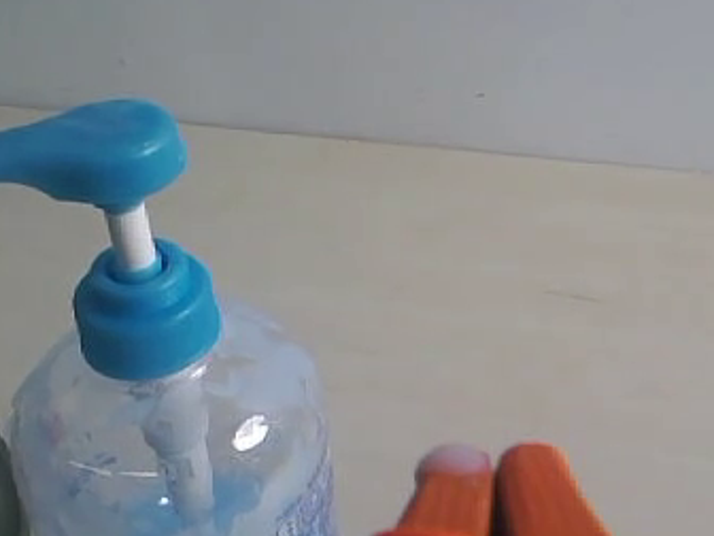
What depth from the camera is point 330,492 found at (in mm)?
331

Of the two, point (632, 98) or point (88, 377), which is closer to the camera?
point (88, 377)

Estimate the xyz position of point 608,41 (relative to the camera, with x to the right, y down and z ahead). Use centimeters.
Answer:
(15.7, -14.2, 63.8)

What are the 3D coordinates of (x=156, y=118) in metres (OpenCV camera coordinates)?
(-0.047, -0.035, 0.254)

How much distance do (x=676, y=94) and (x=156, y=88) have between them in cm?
36.2

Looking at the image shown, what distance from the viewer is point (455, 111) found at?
703mm

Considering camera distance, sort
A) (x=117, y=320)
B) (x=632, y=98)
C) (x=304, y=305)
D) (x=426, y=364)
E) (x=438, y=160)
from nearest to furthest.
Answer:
(x=117, y=320)
(x=426, y=364)
(x=304, y=305)
(x=632, y=98)
(x=438, y=160)

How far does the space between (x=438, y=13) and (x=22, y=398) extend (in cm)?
42.4

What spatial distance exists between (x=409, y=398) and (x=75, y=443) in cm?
27.0

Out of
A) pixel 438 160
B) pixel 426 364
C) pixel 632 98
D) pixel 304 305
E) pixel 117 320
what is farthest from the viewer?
pixel 438 160

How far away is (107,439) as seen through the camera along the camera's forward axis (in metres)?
0.290

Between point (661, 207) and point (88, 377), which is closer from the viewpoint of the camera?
point (88, 377)

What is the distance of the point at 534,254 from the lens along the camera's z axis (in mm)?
627

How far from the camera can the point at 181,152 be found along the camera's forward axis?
25.4cm

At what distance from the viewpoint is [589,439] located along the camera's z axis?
0.511 m

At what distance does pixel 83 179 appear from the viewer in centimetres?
24.6

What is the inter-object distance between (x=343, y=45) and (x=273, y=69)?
0.056m

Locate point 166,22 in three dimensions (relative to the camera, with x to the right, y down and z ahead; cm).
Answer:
(-12.6, -16.5, 72.0)

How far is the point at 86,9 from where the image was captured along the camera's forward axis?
73.1 centimetres

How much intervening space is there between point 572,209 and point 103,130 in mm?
452

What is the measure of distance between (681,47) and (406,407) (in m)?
0.286

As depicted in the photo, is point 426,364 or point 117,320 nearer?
point 117,320

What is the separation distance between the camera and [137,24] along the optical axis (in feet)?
2.387
